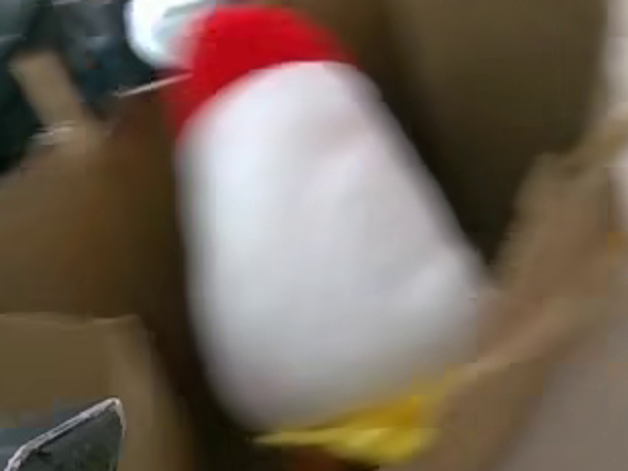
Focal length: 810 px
depth to point (219, 111) (centimetres): 22.2
depth to point (390, 337) (centimetres): 20.5
depth to point (70, 7) (centimetres): 23.2
depth to point (317, 266) (centimetres): 20.6
depth to point (351, 100) (centimetres): 22.5
depth to point (266, 119) (centimetres): 21.6
point (390, 343) z-depth (centimetres): 20.5
